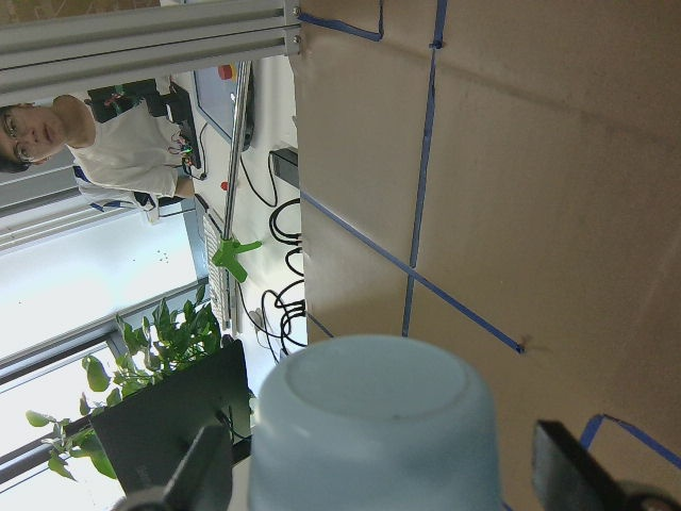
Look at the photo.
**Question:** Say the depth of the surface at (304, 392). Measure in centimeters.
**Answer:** about 11.4 centimeters

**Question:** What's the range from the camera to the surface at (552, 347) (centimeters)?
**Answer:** about 45.5 centimeters

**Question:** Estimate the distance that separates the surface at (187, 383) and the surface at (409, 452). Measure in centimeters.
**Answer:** about 99.1 centimeters

